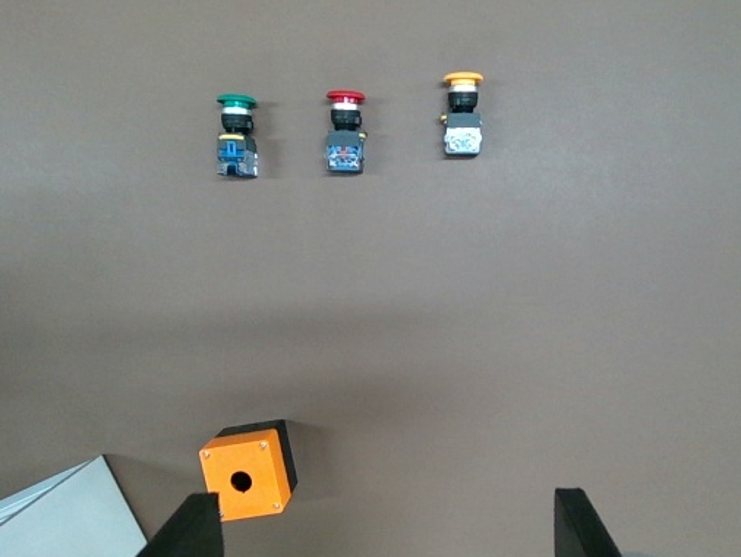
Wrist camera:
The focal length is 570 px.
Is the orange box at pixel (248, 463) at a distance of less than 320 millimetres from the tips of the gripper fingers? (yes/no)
No
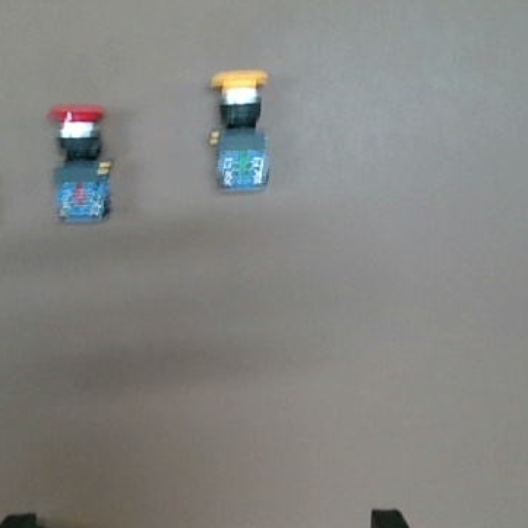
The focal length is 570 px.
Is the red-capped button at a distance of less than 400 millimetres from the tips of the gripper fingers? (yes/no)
Yes
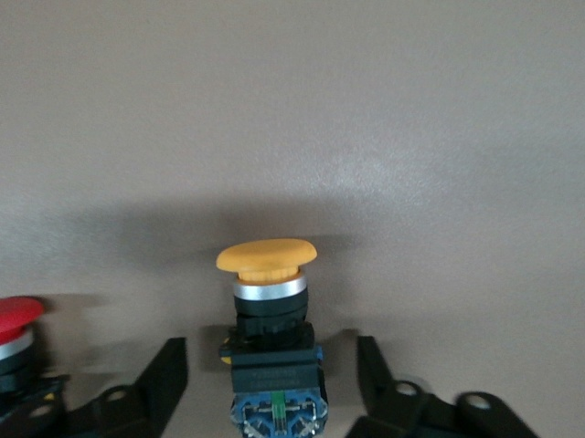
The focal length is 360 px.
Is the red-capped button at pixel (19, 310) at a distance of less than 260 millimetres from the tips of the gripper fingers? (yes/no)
Yes
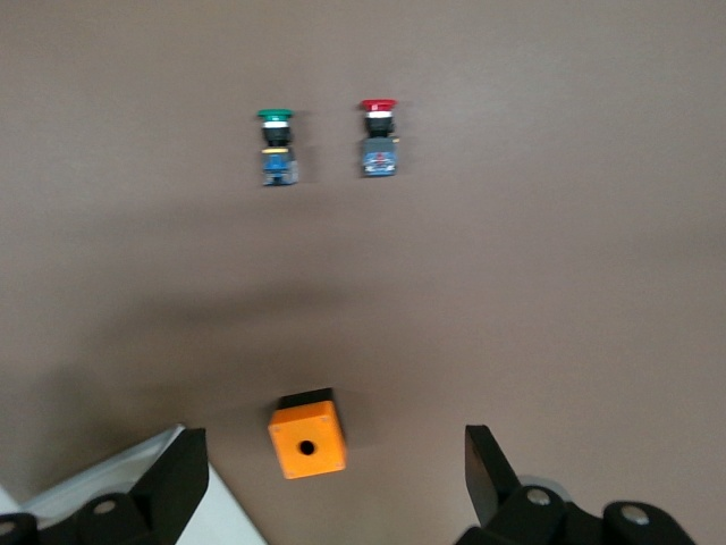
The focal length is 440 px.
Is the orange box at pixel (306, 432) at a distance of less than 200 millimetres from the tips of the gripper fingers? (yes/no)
No
